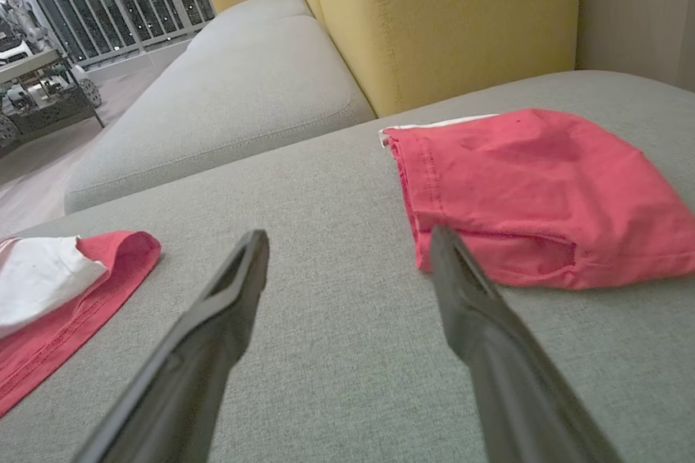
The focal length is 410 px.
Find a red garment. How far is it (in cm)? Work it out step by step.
Position in the image: (569, 217)
Edge pixels: (409, 219), (668, 184)
Size in pixels = √((668 − 409)² + (219 − 184)²) = 261 px
Actual size ≈ 14.9 cm
Depth = focal length × actual size ÷ size in pixels = 410 × 14.9 ÷ 261 = 23.4 cm
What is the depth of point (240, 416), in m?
0.208
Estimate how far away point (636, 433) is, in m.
0.163
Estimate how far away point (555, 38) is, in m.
0.588
